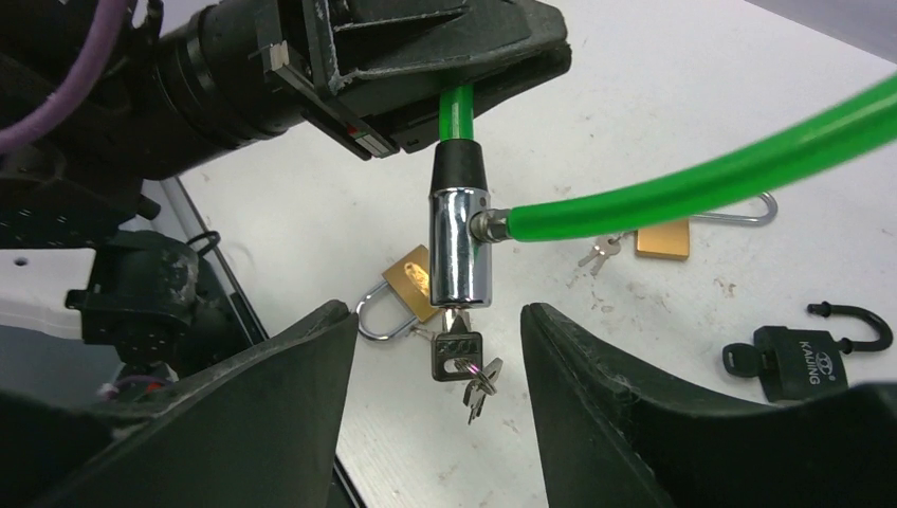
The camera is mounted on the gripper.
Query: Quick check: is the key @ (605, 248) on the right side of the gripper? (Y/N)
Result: Y
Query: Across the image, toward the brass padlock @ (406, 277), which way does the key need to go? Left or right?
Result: left
